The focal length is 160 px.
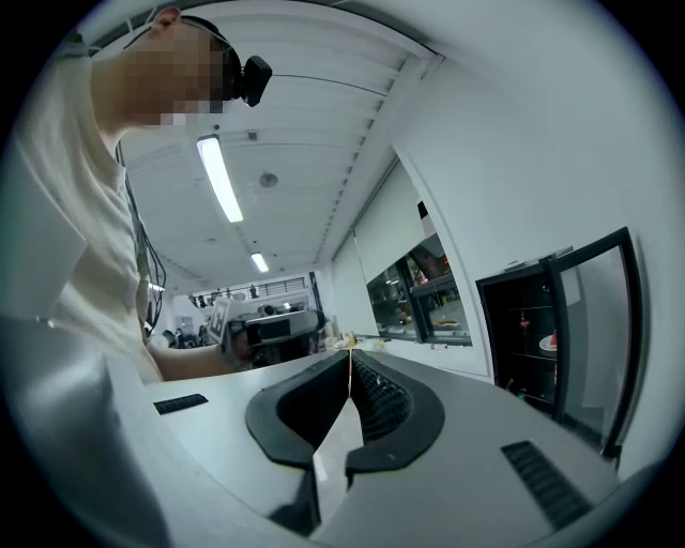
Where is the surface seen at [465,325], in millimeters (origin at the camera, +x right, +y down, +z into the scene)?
(1202, 554, 1434)

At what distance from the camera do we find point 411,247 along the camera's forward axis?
1814 millimetres

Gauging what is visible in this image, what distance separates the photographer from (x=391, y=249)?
2.159 meters

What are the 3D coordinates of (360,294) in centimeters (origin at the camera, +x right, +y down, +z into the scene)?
(21.3, 44.5, 323.0)

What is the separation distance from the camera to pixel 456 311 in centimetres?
155.4

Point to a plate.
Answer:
(547, 340)

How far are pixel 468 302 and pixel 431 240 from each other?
0.916 metres

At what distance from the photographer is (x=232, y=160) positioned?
1.368 metres

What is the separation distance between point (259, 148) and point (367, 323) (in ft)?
10.734

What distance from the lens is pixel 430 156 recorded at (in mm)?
1060

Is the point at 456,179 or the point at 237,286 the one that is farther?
the point at 237,286

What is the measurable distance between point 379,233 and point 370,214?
0.373 meters

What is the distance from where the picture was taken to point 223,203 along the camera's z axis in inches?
58.34

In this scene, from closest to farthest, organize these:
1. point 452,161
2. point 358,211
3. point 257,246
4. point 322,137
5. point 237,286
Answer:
point 452,161 → point 322,137 → point 358,211 → point 257,246 → point 237,286

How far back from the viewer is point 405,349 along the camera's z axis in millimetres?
1889

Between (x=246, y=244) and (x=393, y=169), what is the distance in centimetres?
311.1

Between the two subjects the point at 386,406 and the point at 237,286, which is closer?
the point at 386,406

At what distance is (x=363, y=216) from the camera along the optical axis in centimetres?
267.8
